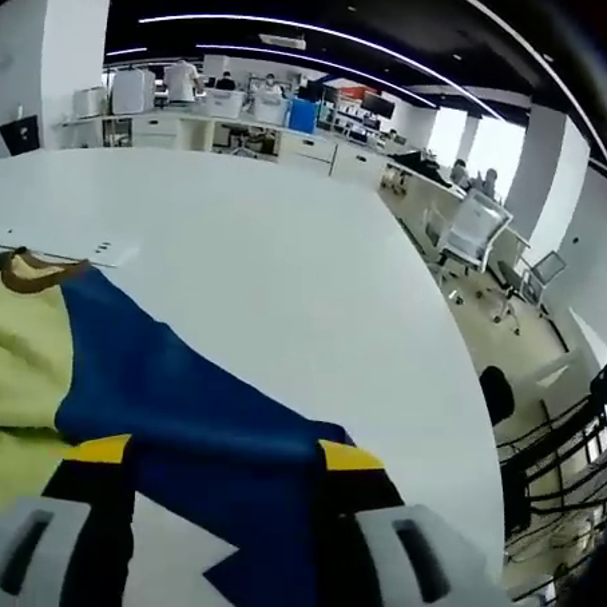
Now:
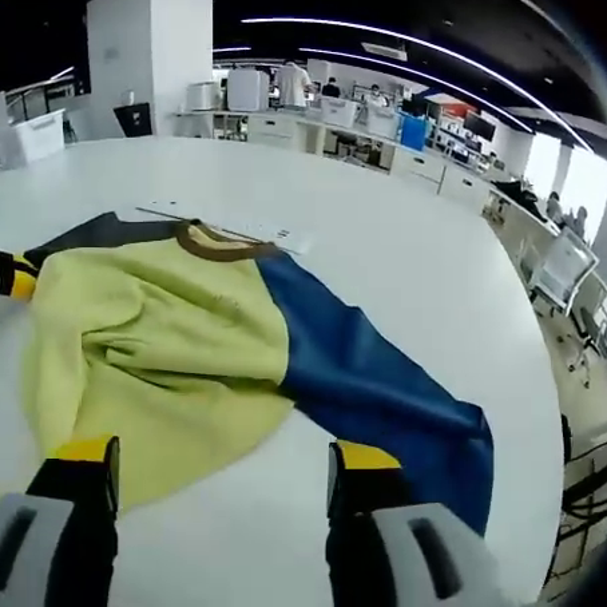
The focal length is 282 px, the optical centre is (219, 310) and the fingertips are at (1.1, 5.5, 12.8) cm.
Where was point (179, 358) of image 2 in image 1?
out of view
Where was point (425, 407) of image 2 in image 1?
[247, 439]
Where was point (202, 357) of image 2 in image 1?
out of view
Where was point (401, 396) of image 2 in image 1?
[206, 429]
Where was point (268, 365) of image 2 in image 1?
[46, 411]
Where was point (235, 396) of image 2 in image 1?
[22, 447]
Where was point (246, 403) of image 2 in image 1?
[31, 453]
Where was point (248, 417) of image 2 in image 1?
[31, 470]
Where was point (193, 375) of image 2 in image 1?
out of view
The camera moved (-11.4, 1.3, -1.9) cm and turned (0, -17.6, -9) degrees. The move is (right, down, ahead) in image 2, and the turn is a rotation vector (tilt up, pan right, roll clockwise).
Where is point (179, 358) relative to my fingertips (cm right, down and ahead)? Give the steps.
In image 1: out of view, so can't triangulate
Estimated depth: about 21.3 cm
Right of the camera: about -3.1 cm
Down from the camera: about 3.8 cm
Offset = (right, down, depth) - fingertips = (-3.1, 3.8, 21.3) - (1.1, 5.5, 12.8) = (-4.2, -1.7, 8.5) cm
Is that point where the fingertips would close? no
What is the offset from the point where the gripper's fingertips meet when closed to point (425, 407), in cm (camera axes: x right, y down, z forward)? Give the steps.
In image 1: (247, 439)
Lens distortion: too large to triangulate
Estimated depth: about 17.7 cm
Right of the camera: about 17.0 cm
Down from the camera: about 8.0 cm
Offset = (right, down, depth) - fingertips = (17.0, 8.0, 17.7) - (1.1, 5.5, 12.8) = (15.9, 2.5, 4.9) cm
Is that point where the fingertips would close? no
